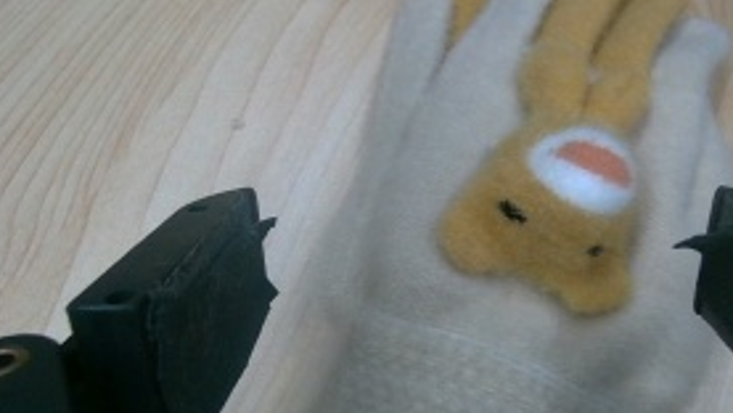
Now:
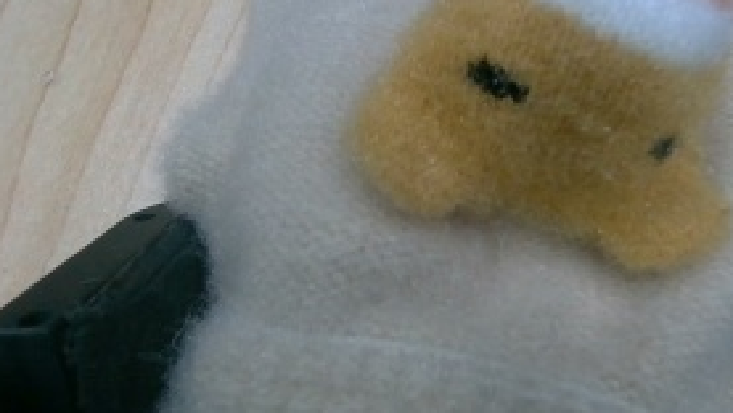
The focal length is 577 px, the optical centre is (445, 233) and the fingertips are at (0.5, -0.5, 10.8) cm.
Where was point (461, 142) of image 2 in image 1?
[493, 239]
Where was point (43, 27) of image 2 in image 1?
[235, 87]
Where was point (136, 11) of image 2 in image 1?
[295, 85]
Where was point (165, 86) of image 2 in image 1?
[312, 137]
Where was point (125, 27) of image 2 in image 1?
[287, 95]
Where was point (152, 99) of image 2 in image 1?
[303, 144]
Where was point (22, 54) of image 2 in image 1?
[220, 104]
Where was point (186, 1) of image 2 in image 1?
[328, 83]
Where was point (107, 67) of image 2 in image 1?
[274, 121]
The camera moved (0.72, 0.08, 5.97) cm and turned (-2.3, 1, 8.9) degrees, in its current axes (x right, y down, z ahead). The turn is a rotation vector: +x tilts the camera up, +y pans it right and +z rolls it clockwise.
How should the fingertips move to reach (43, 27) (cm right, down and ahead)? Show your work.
Same point in image 1: (235, 87)
Lens distortion: small
Corrected for the turn = (235, 87) rotated by (2.3, -1, -8.9) degrees = (199, 97)
Disparity in x = 199 − 43 = 156 px
Pixels from centre = 199 − 445 = -246 px
Depth = (focal length × move right − pixels from centre × move ahead) / disparity = (577 × 0.72 − (-246) × 5.97) / 156 = (415.44 − (-1468.62)) / 156 = 1884.06 / 156 = 12.1 cm
Right of the camera = (x − centre x) × depth / focal length = (43 − 445) × 12.1 / 577 = -8.4 cm
Down from the camera = (y − centre y) × depth / focal length = (27 − 233) × 12.1 / 577 = -4.3 cm
Offset = (right, down, depth) − fingertips = (-8.4, -4.3, 12.1) − (0.5, -0.5, 10.8) = (-8.9, -3.8, 1.3) cm
Between the fingers? no
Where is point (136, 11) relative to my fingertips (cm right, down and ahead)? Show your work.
Same point in image 1: (295, 85)
Lens distortion: small
Corrected for the turn = (295, 85) rotated by (2.3, -1, -8.9) degrees = (259, 86)
Disparity in x = 259 − 136 = 123 px
Pixels from centre = 259 − 445 = -186 px
Depth = (focal length × move right − pixels from centre × move ahead) / disparity = (577 × 0.72 − (-186) × 5.97) / 123 = (415.44 − (-1110.42)) / 123 = 1525.86 / 123 = 12.4 cm
Right of the camera = (x − centre x) × depth / focal length = (136 − 445) × 12.4 / 577 = -6.6 cm
Down from the camera = (y − centre y) × depth / focal length = (11 − 233) × 12.4 / 577 = -4.8 cm
Offset = (right, down, depth) − fingertips = (-6.6, -4.8, 12.4) − (0.5, -0.5, 10.8) = (-7.1, -4.3, 1.6) cm
Between the fingers? no
